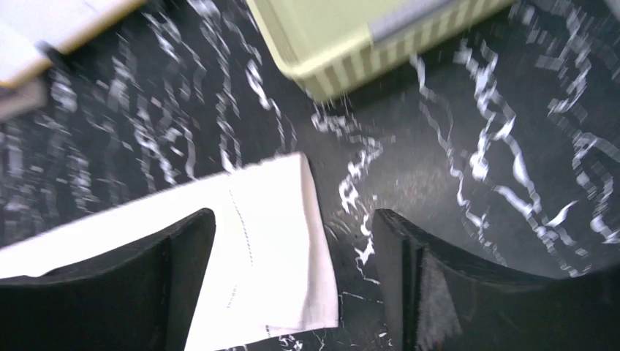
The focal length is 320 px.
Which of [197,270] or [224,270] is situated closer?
[197,270]

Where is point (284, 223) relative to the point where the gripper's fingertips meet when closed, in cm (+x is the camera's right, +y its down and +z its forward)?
(-1.5, 2.3, 13.5)

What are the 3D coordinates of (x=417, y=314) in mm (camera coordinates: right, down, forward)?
(32, 41, 96)

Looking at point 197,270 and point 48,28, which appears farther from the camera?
point 48,28

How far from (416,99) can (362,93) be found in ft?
0.156

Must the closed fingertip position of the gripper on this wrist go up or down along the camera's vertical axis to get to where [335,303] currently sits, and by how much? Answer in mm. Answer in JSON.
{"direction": "down", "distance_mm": 86}

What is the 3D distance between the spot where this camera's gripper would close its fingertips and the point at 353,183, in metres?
0.135

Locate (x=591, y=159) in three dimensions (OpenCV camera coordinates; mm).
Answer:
(204, -14, 228)

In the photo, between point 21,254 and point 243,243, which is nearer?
point 243,243

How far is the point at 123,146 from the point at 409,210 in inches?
12.49

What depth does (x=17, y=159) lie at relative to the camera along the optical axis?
40.8 cm

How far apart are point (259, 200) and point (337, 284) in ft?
0.335

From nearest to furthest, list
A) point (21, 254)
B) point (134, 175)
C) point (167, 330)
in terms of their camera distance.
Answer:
point (167, 330) → point (134, 175) → point (21, 254)

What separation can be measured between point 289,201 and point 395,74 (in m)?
0.147

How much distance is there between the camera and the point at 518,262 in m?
0.231

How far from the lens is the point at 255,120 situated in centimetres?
31.4

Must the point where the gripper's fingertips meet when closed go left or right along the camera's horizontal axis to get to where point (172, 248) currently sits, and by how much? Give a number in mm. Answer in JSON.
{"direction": "left", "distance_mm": 36}

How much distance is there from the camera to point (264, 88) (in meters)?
0.317

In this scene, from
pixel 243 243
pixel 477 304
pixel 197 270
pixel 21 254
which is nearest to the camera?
pixel 477 304

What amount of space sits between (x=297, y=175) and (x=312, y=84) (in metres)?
0.080

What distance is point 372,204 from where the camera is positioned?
0.880 feet

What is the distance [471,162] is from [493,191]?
2.7cm

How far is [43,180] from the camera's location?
0.387 m

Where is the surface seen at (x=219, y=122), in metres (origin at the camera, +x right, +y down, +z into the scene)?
(-0.093, -0.058, 0.326)

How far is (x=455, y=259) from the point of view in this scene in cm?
8.4

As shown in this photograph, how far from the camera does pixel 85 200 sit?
1.188 feet

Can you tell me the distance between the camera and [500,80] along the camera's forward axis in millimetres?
255
